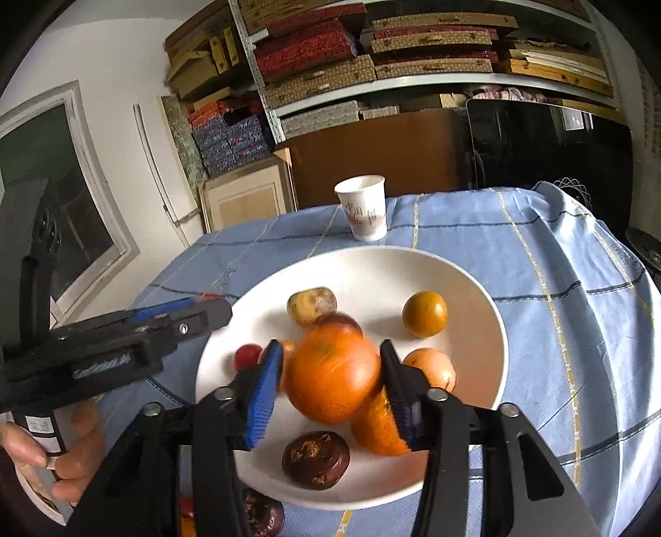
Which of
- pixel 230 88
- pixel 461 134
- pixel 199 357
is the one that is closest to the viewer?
pixel 199 357

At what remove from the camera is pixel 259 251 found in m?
0.449

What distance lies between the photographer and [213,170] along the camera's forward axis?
1421 millimetres

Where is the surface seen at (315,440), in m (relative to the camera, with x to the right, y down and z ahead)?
(-0.011, 0.098, 0.134)

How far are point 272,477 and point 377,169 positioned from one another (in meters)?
1.187

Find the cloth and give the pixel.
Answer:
(558, 264)

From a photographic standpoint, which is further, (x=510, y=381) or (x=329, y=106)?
(x=329, y=106)

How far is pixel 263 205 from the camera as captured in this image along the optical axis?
1.276m

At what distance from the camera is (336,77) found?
871 millimetres

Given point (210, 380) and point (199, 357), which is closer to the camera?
point (210, 380)

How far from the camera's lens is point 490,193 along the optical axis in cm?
38.2

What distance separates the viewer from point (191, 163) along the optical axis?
1.334 meters

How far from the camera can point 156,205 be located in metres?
1.164

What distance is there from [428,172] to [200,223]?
137.9 centimetres

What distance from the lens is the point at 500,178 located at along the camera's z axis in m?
0.846

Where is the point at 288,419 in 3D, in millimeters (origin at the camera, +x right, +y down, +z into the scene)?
(-34, 107, 175)

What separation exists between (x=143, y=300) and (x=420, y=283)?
50.8 centimetres

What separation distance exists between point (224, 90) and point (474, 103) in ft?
4.571

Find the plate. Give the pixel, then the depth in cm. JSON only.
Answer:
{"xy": [492, 331], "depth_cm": 16.0}
